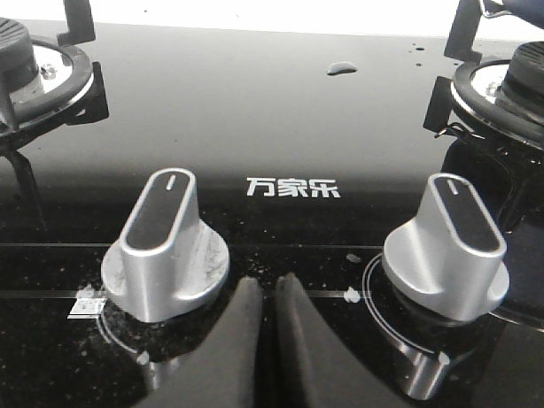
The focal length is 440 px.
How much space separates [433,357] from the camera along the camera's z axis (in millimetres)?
152

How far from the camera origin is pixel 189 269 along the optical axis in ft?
0.487

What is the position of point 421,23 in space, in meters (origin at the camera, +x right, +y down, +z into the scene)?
(0.173, -0.210, 0.504)

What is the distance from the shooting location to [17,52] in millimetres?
275

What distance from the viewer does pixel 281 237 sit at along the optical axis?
198 millimetres

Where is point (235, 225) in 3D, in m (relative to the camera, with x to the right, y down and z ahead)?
(-0.017, 0.010, 0.203)

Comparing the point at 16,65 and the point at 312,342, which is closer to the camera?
the point at 312,342

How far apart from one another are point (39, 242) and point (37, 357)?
0.194ft

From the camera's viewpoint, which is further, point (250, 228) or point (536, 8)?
point (536, 8)

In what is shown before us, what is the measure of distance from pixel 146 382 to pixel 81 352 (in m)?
0.026

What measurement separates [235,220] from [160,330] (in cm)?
6.6

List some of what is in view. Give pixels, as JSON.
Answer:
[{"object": "black glass hob", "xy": [251, 116]}]

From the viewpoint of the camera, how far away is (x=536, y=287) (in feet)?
0.583

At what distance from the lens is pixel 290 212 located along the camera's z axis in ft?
0.697

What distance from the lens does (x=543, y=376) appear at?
148 millimetres

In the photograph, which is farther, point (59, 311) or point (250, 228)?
point (250, 228)

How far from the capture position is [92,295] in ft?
0.549

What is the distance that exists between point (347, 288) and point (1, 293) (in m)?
0.132
